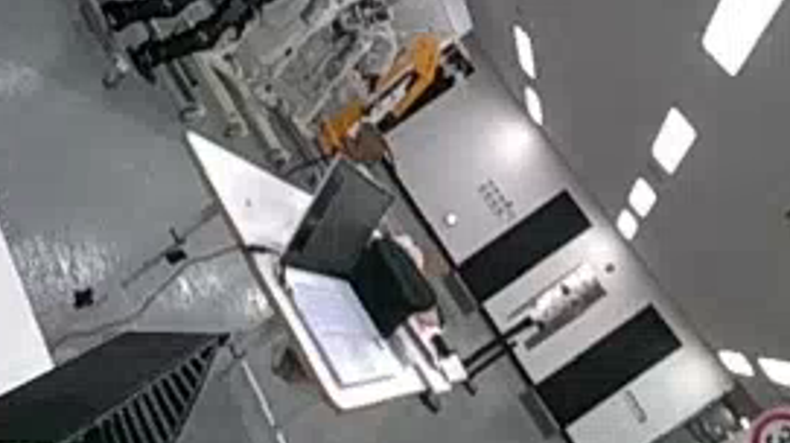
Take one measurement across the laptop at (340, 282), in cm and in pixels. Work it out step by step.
Actual size ≈ 39.0 cm
Opposite edges: (334, 164), (346, 386)
Apparent size = √((346 − 334)² + (386 − 164)²) = 222 px
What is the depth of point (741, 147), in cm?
423.6
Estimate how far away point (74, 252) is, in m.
1.93
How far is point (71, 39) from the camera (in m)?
2.84
